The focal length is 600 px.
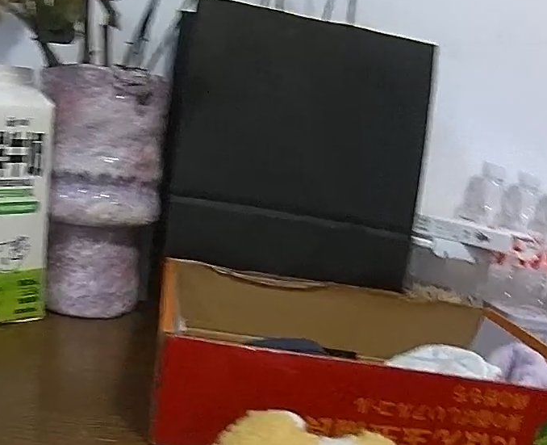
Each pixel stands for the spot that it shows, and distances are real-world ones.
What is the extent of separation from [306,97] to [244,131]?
7.1 cm

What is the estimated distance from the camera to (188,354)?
32.1cm

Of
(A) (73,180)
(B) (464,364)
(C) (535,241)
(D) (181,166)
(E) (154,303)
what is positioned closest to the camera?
(B) (464,364)

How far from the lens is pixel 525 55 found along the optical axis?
2.492 ft

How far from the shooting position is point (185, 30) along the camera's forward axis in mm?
570

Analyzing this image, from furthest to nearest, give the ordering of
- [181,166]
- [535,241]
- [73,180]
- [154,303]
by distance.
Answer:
1. [535,241]
2. [154,303]
3. [181,166]
4. [73,180]

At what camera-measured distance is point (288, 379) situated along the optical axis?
0.331 meters

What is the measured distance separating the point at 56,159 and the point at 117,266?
11.9 centimetres

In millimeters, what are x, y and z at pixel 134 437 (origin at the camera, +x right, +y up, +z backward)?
(-81, -128, -337)

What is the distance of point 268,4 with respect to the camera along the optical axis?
0.671 meters

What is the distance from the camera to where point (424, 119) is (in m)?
0.600

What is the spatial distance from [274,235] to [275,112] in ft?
0.388

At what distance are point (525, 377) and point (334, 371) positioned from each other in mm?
174

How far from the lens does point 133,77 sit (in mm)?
523

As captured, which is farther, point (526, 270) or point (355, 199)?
point (526, 270)

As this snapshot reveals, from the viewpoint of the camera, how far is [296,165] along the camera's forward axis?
58.5 centimetres

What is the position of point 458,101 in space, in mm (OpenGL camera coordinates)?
(242, 160, -743)

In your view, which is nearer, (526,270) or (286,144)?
(286,144)

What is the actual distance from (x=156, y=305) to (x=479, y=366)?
33.8 centimetres

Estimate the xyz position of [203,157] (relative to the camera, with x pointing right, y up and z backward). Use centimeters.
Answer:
(-6.4, 6.2, -56.4)

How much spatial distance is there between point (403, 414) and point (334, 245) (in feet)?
0.889

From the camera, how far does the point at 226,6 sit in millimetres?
557
